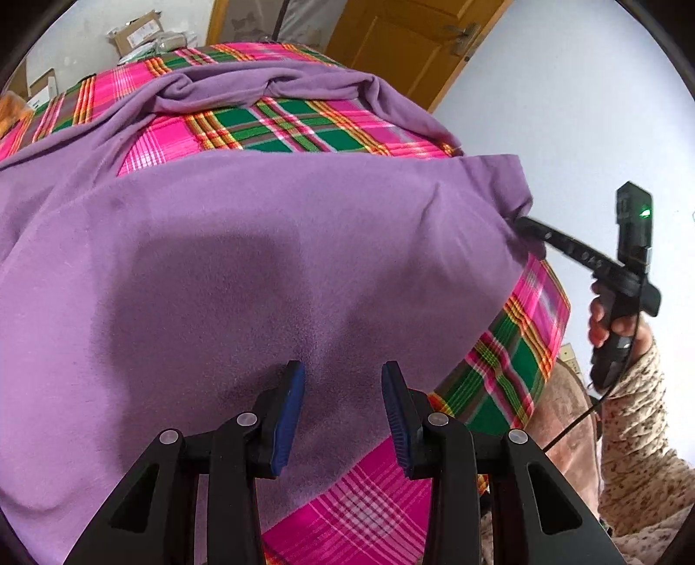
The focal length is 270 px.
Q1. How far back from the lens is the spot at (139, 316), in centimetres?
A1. 9.9cm

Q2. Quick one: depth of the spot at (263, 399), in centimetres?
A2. 8.7cm

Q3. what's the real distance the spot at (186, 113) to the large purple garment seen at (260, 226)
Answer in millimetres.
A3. 176mm

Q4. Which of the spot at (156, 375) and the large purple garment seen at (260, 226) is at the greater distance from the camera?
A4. The large purple garment seen at (260, 226)

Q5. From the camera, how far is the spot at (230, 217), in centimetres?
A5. 13.5cm

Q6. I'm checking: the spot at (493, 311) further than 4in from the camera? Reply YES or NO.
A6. YES

